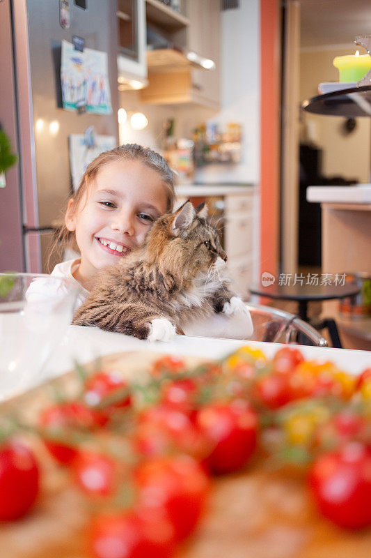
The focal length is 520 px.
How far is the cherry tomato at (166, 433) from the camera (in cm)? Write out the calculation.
Opposite edges: (134, 434), (203, 439)
True size ≈ 4.4 cm
Size in the image = √((203 - 134)² + (439 - 434)²) = 69 px
Depth = focal length × true size / size in the image = 520 × 4.4 / 69 = 33.2 cm
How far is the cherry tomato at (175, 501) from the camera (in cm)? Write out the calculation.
Opposite edges: (179, 456), (179, 540)
True size ≈ 4.4 cm
Size in the image = 540 - 456 = 84 px
Depth = focal length × true size / size in the image = 520 × 4.4 / 84 = 27.2 cm
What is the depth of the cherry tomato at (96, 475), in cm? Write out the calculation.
Opposite edges: (94, 452), (94, 495)
True size ≈ 2.4 cm
Size in the image = 495 - 452 = 43 px
Depth = focal length × true size / size in the image = 520 × 2.4 / 43 = 29.0 cm
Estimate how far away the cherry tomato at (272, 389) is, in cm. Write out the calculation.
Opposite edges: (254, 391), (291, 391)
True size ≈ 2.9 cm
Size in the image = 291 - 254 = 37 px
Depth = focal length × true size / size in the image = 520 × 2.9 / 37 = 40.8 cm
